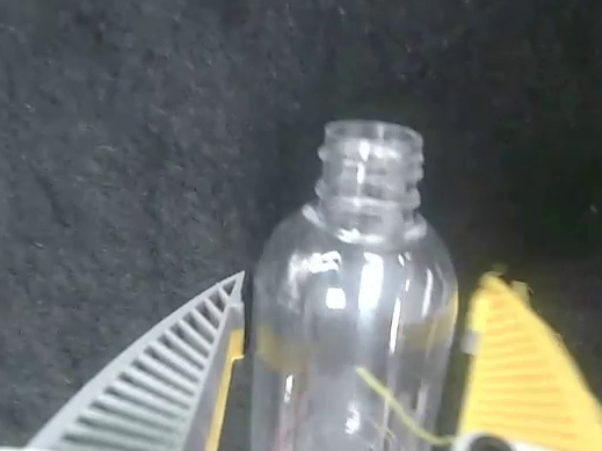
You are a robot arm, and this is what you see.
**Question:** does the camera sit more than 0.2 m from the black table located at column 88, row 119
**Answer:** No.

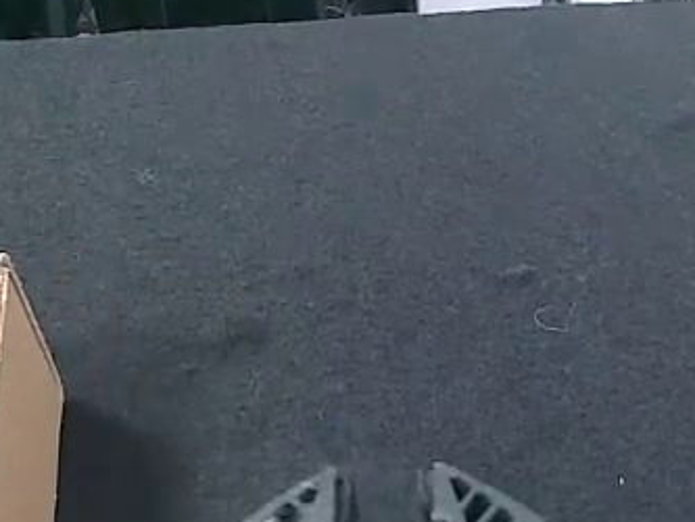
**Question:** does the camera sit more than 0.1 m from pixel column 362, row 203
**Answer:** Yes.

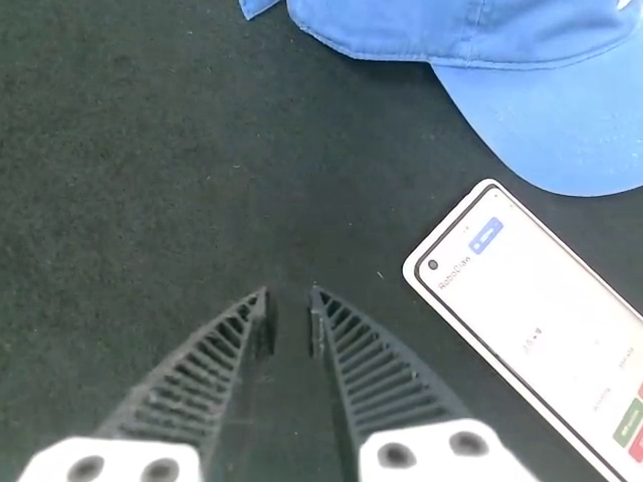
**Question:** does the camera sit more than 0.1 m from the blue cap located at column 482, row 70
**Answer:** Yes.

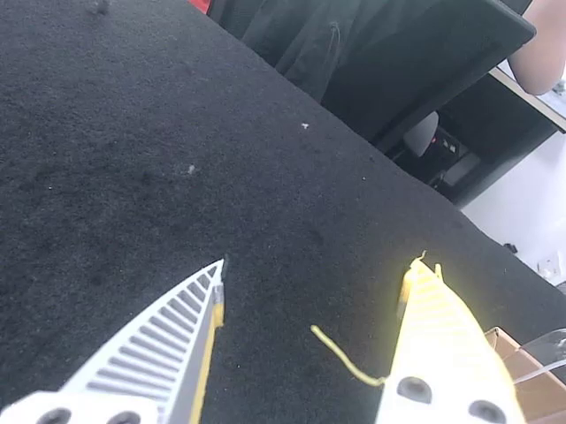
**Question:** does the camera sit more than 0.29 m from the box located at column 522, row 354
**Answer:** No.

